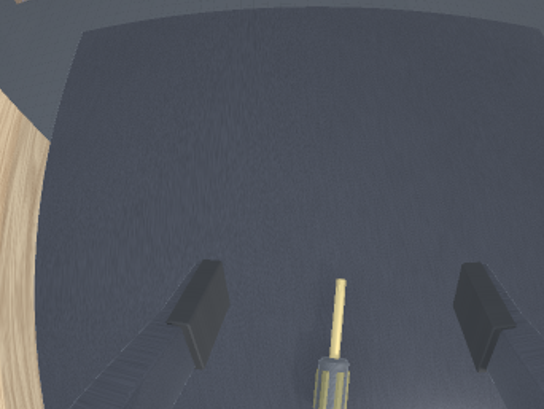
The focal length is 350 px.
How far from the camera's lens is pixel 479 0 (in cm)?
131.0

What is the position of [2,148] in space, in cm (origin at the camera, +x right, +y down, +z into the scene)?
(-48.6, -8.5, 50.3)

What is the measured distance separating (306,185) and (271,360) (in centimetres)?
15.8

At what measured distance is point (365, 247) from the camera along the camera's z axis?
0.994 ft

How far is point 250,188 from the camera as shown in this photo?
1.060 ft

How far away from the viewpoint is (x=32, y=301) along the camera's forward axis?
556mm

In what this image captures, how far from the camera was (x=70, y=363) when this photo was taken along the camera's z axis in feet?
0.895

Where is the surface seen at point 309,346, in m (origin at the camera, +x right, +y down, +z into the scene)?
(0.028, 0.118, 0.277)

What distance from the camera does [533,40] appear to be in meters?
0.394

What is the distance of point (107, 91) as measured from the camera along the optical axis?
0.364 metres

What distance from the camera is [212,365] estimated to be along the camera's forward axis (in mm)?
274

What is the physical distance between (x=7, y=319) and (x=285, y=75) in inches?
23.16
